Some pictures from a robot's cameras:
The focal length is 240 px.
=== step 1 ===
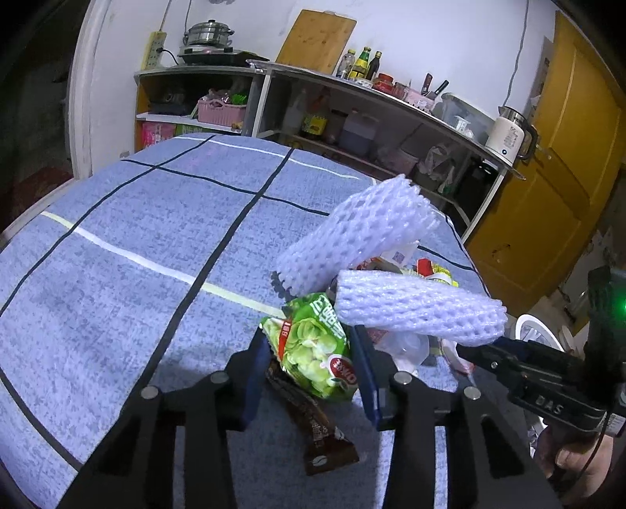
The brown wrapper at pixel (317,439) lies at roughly 10.0 cm from the camera.
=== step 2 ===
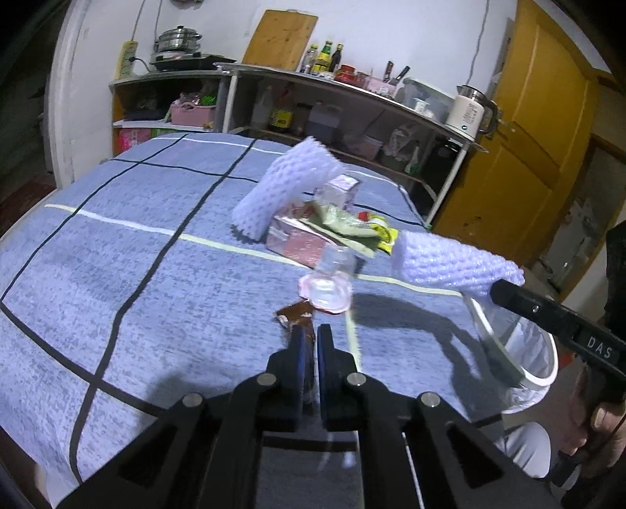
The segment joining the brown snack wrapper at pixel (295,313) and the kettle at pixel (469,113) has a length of 104.9 cm.
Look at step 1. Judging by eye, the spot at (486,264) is 106.0 cm from the camera.
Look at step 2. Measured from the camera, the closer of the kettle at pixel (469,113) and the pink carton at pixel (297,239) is the pink carton.
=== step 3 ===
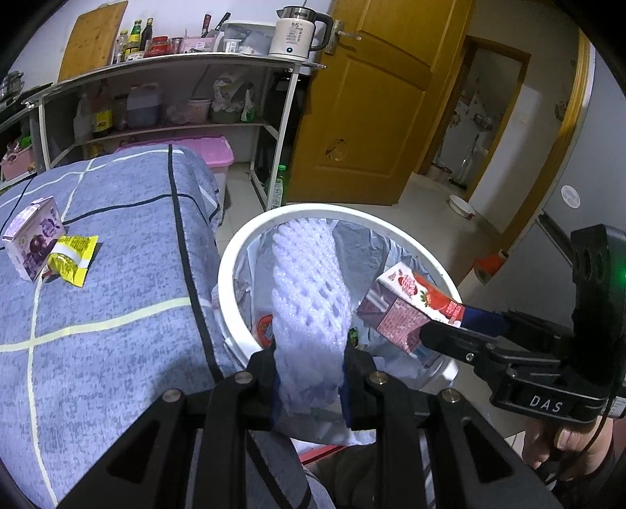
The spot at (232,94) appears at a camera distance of 83.2 cm.
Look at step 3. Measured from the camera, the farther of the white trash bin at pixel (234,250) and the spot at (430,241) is the spot at (430,241).
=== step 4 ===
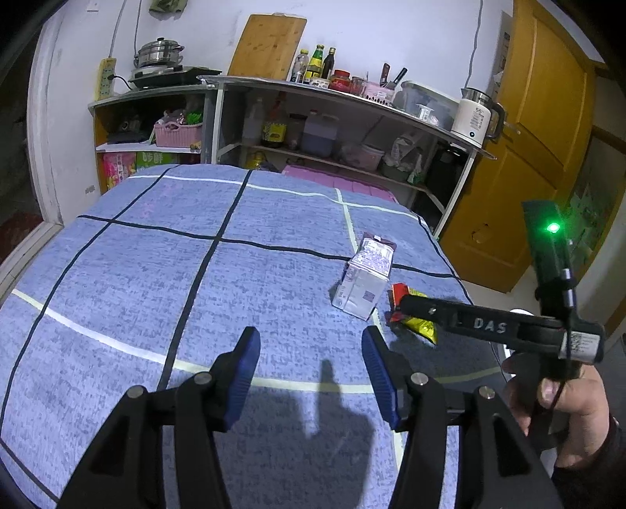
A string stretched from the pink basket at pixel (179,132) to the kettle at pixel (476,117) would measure 114.4 cm.
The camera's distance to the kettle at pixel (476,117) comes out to 60.9 cm.
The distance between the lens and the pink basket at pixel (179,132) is 72.6 cm.
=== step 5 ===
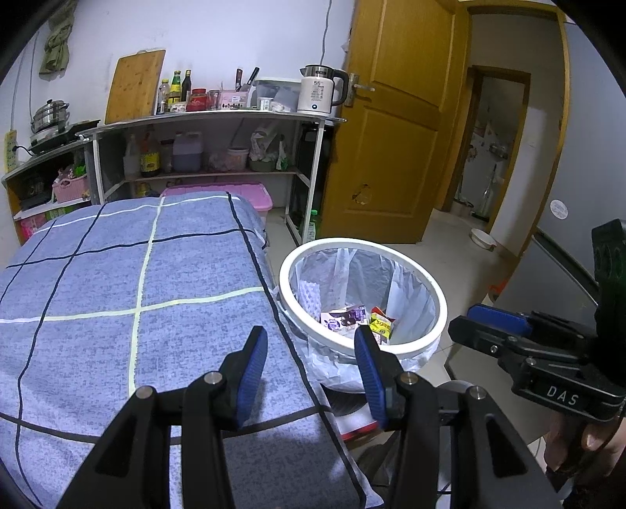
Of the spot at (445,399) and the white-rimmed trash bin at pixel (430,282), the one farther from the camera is the white-rimmed trash bin at pixel (430,282).
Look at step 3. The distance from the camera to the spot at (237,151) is 123.9 cm.
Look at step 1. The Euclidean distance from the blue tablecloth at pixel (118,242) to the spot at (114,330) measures 8.9 cm.
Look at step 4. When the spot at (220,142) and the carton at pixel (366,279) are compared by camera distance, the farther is the spot at (220,142).
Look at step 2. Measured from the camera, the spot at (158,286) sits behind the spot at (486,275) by 2.6 cm.
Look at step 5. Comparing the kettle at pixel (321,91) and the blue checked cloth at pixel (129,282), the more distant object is the kettle.
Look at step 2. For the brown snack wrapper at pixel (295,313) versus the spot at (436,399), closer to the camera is the spot at (436,399).
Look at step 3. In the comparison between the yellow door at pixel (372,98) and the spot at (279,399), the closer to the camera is the spot at (279,399).
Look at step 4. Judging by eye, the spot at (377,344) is 10.0 cm from the camera.
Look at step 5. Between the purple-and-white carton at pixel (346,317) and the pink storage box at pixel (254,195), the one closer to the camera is the purple-and-white carton.
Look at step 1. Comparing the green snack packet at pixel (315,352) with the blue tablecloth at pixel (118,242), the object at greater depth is the blue tablecloth.
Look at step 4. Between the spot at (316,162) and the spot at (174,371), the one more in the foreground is the spot at (174,371).
